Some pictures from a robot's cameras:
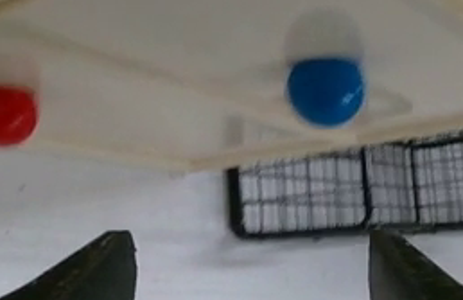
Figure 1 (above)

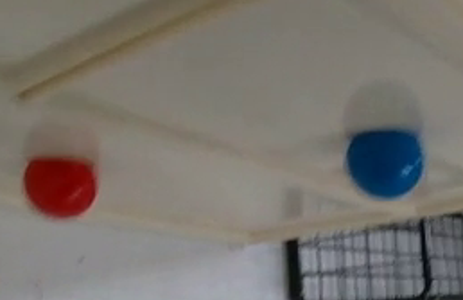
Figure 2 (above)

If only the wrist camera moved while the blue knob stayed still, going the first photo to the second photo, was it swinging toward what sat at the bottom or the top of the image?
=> The top
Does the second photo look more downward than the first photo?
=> No
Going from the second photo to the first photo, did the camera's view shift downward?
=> Yes
